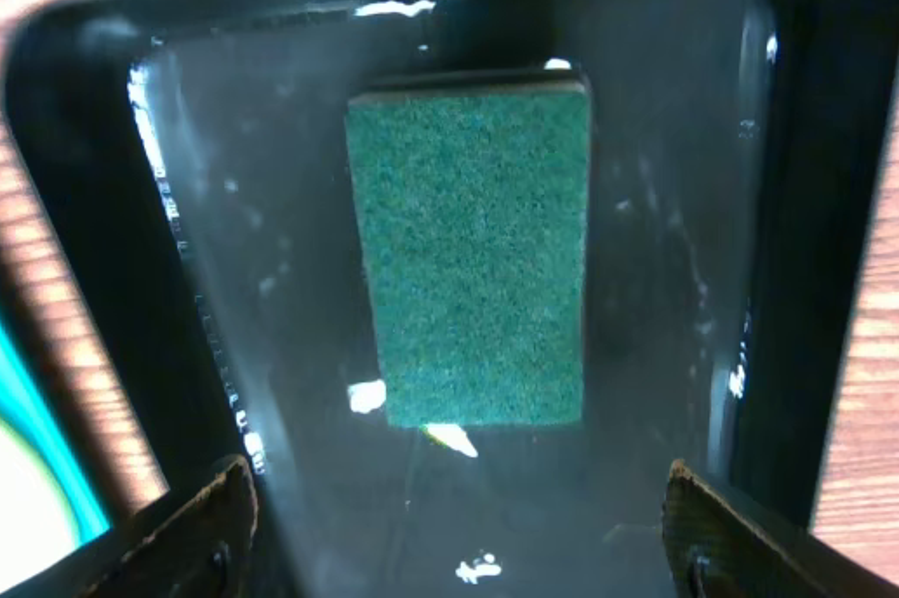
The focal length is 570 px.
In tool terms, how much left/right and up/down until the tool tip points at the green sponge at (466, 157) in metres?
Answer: 0.002 meters right and 0.044 meters up, roughly.
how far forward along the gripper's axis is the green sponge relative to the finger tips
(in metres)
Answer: That'd be 0.056 meters.
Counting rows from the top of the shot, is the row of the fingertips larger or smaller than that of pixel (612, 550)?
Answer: The row number is smaller for the fingertips.
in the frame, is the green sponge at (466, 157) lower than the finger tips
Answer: No.
